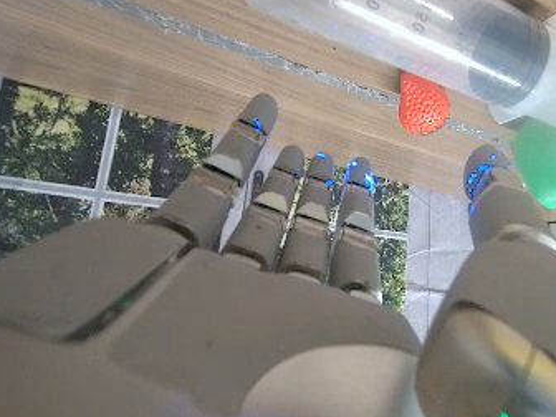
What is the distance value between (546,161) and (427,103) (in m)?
0.11

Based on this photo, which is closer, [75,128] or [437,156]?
[437,156]

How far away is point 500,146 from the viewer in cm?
36.3

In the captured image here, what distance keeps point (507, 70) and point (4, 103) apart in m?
0.55

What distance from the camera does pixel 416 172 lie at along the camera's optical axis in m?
0.53

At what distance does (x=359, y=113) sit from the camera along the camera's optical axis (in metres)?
0.37

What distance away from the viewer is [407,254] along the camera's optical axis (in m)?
0.60

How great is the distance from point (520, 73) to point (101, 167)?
0.49 meters

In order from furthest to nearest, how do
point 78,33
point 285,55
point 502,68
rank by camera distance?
1. point 78,33
2. point 285,55
3. point 502,68

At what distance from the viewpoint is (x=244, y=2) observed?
0.24m

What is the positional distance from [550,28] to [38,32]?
0.39 metres

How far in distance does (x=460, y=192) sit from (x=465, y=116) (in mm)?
324

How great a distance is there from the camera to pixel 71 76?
0.45 meters

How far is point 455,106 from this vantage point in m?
0.30

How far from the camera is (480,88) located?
0.18 metres

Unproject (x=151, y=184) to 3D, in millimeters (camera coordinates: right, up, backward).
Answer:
(-155, 31, -536)

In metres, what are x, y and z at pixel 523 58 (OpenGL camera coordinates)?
(0.126, 0.072, -0.164)

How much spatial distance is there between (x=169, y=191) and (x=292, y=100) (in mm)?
237

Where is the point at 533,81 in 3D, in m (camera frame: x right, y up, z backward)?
(0.137, 0.063, -0.170)

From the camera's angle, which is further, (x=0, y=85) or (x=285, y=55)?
(x=0, y=85)

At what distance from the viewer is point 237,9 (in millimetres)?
251

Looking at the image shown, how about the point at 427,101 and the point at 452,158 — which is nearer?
the point at 427,101

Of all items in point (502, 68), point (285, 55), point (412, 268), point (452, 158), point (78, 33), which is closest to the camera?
point (502, 68)
